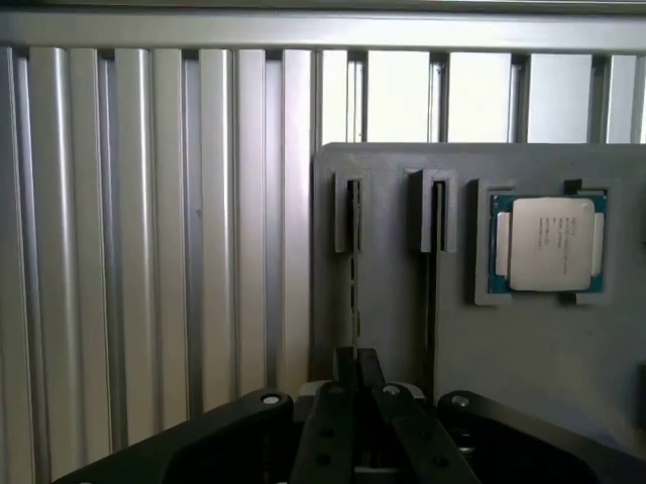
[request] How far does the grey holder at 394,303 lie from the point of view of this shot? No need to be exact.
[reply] ~189 mm
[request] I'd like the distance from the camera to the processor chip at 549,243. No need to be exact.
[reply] ~174 mm
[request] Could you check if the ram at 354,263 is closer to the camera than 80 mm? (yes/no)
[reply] No
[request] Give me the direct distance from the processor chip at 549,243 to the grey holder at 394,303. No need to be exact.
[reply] ~74 mm
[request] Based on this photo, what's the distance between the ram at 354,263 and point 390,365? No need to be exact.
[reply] ~57 mm
